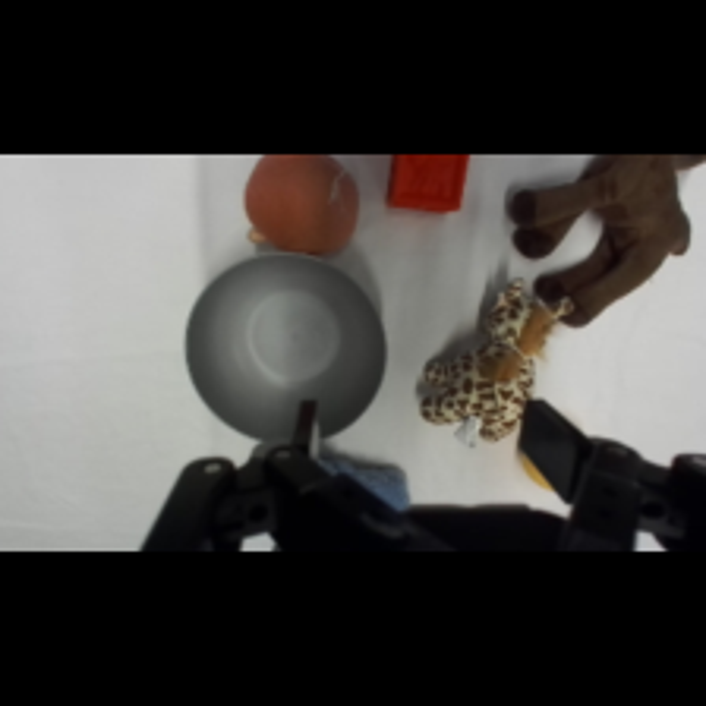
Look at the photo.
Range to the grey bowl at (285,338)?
15.0 inches
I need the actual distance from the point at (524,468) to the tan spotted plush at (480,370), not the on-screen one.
6.6 inches
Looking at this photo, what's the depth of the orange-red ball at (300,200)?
10.9 inches
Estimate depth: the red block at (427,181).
11.9 inches
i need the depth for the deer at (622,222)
12.5 inches
